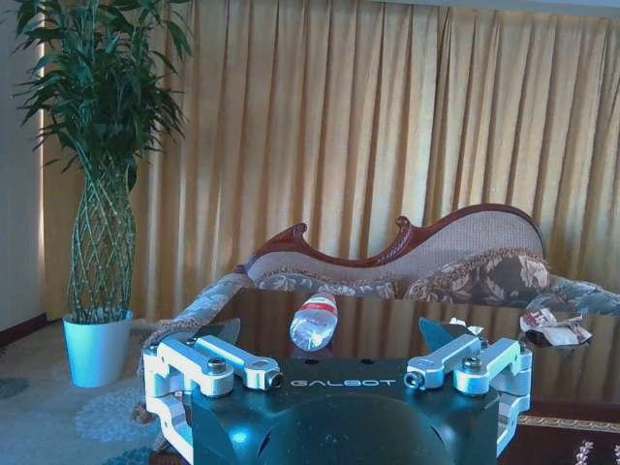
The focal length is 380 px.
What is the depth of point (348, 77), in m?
2.563
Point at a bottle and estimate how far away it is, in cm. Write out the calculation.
Position in the image: (315, 321)
Edges: (295, 312), (334, 331)
Size in the image = sqrt((334 - 295)^2 + (331 - 312)^2) = 43 px
Actual size ≈ 6.9 cm
Distance = focal length * actual size / size in the image = 380 * 6.9 / 43 = 61.0 cm
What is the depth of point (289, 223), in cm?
264.7
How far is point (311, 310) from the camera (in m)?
0.624
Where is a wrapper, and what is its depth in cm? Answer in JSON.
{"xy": [554, 330], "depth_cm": 73.4}
